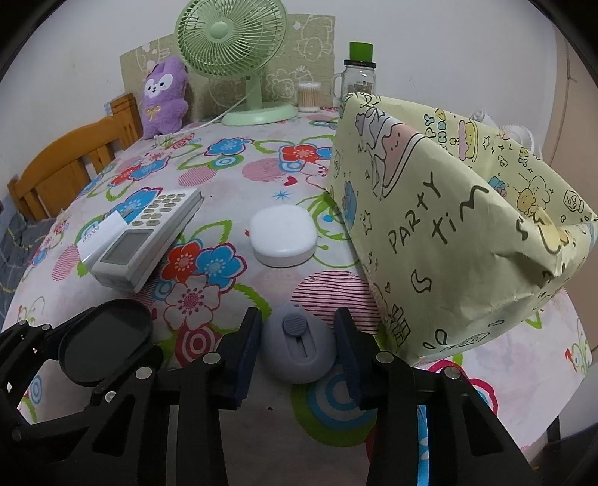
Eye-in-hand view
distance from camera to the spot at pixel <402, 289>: 9 cm
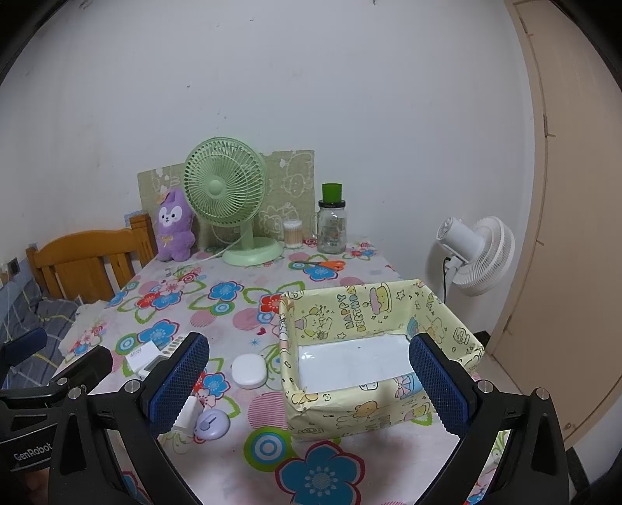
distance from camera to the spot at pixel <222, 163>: 46 cm
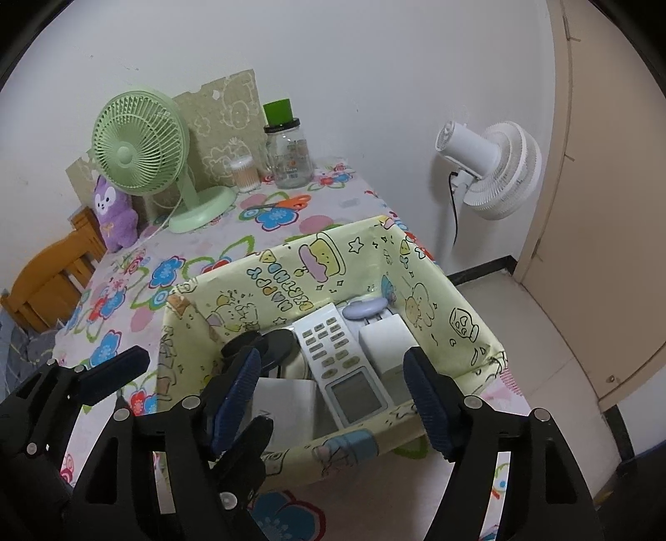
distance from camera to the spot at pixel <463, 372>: 14 cm
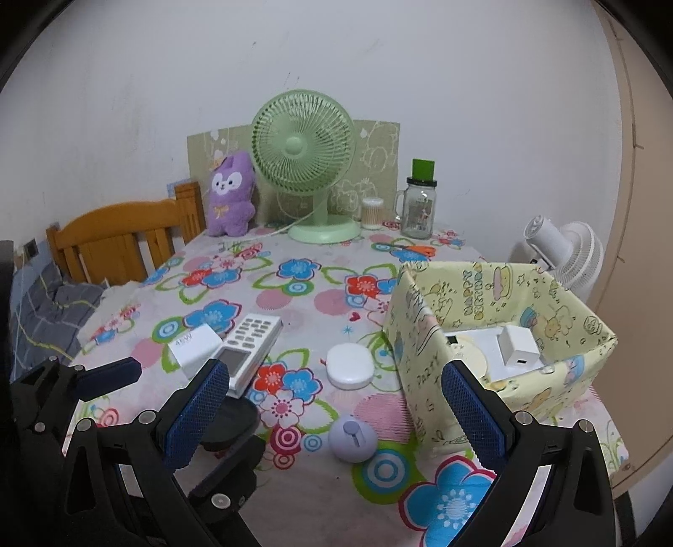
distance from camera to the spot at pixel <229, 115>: 55 cm
